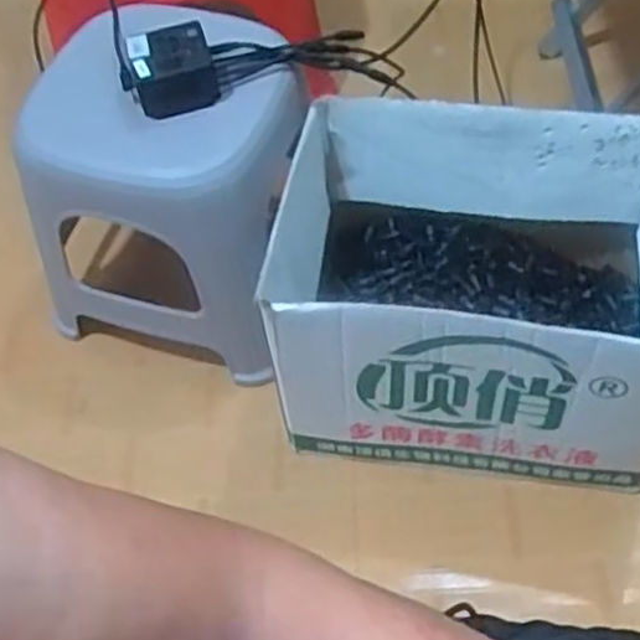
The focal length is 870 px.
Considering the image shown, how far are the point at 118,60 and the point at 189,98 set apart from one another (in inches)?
4.17

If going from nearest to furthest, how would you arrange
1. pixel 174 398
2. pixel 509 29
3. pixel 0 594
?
pixel 0 594
pixel 174 398
pixel 509 29

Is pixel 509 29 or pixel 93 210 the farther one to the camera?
pixel 509 29

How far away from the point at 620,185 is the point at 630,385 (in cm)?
25.1

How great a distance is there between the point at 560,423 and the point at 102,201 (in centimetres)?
49.6

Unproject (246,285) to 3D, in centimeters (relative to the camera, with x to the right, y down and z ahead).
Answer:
(-7.9, -3.7, 93.4)

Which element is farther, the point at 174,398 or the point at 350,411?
the point at 174,398

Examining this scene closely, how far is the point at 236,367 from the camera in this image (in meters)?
1.028

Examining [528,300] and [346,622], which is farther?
[528,300]

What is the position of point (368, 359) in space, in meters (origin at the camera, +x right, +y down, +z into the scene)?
(0.046, 0.036, 0.807)

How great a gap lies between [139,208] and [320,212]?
0.639 feet

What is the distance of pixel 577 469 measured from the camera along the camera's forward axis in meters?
0.900

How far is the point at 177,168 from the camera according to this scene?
836 mm

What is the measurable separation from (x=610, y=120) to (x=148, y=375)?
1.996ft

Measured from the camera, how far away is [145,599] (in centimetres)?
27.4

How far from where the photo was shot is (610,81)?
1425mm

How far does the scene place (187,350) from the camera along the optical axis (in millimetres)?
1046

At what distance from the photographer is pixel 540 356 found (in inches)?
29.62

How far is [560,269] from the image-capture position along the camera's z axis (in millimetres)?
1023

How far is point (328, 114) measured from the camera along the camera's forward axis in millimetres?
910

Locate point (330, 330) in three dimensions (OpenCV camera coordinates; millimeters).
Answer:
(10, 9, 777)

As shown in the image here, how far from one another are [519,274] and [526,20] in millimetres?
623

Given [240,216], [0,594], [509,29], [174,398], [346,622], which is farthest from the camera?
[509,29]
